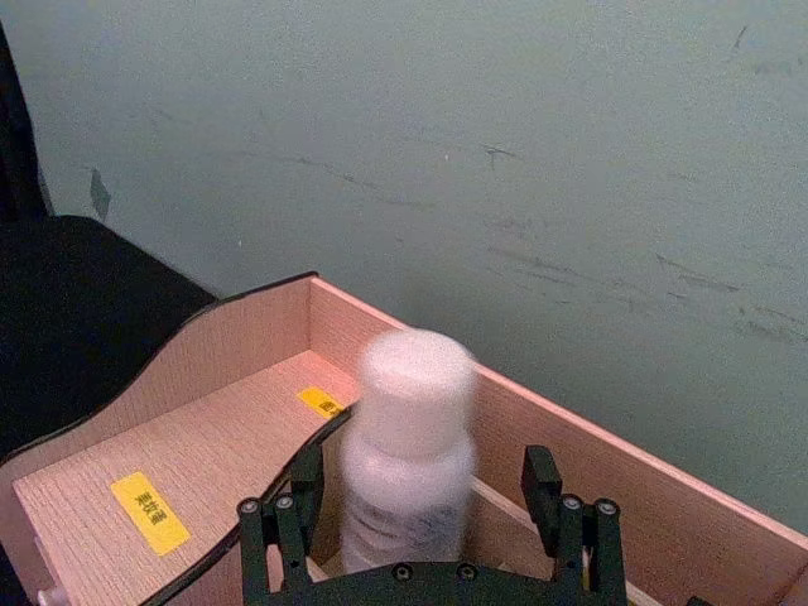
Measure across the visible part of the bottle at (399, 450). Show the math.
Real span: about 4.3 cm
Endpoints: (342, 450), (474, 452)
Span in pixels = sqrt((474 - 342)^2 + (452 - 450)^2) = 132 px
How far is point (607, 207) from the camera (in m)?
0.27
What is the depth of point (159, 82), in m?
0.51
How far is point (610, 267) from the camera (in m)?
0.28
